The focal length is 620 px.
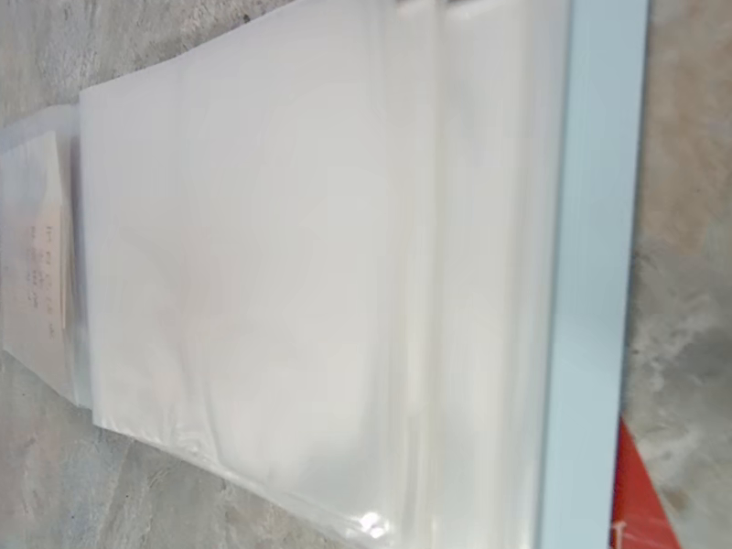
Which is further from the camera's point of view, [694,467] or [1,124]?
[1,124]

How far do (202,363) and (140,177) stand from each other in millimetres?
80

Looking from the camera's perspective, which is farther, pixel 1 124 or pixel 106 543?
pixel 1 124

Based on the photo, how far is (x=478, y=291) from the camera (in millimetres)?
155

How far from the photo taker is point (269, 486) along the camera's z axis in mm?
215

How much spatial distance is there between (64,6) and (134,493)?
262 mm

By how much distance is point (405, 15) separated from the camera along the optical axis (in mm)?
169

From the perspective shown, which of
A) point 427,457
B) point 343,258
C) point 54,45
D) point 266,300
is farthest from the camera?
point 54,45

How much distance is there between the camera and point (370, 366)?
18.0 cm

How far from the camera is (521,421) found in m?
0.15

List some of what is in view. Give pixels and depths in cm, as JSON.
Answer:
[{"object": "pale blue cover", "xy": [597, 281], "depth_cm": 13.4}]

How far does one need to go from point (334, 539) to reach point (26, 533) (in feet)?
1.27

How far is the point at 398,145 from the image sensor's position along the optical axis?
174 mm

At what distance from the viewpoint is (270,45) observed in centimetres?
20.8

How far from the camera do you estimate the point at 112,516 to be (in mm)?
355

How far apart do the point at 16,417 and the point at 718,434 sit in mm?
511

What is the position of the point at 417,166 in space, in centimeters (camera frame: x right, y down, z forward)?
(1.4, -2.7, 16.9)

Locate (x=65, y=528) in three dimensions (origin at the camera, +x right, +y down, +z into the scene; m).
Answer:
(-0.200, 0.160, 0.419)
